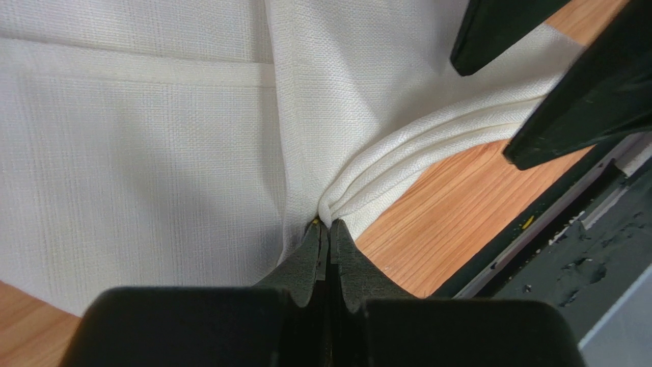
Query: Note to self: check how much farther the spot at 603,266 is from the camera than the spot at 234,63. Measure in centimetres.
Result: 14.3 centimetres.
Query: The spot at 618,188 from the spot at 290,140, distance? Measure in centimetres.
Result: 27.3 centimetres.
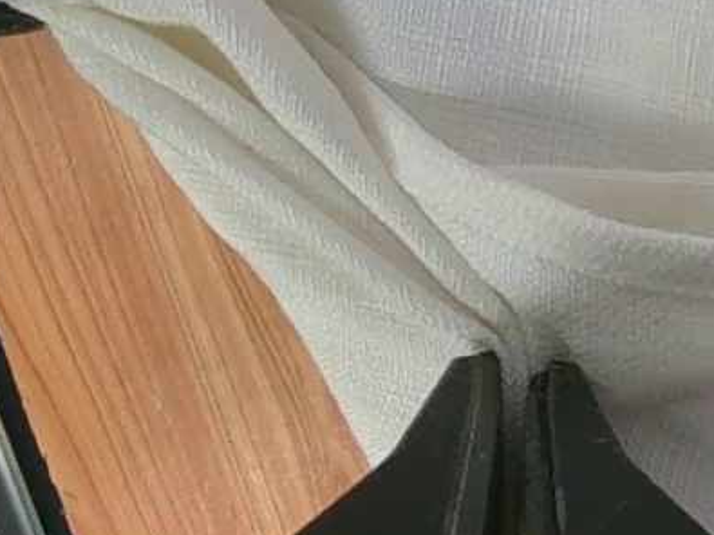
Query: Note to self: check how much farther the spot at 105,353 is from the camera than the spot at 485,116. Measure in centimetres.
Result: 7.0 centimetres.
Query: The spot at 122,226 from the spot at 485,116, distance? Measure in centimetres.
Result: 8.2 centimetres.
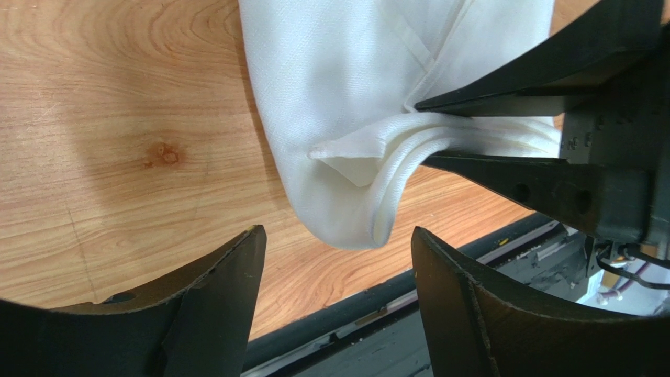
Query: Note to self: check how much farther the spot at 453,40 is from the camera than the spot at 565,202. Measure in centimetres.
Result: 9.1 centimetres.
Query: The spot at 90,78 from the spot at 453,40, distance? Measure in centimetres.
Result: 18.9 centimetres.
